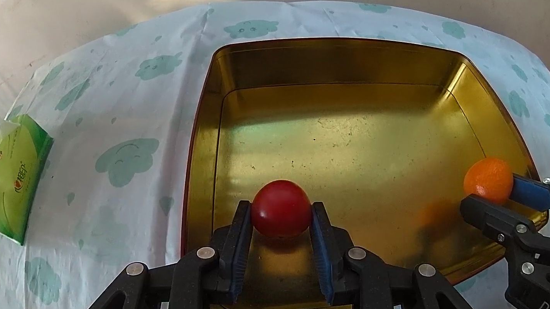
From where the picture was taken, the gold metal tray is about 19.2 cm away.
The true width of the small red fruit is 2.8 cm.
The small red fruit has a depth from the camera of 10.6 cm.
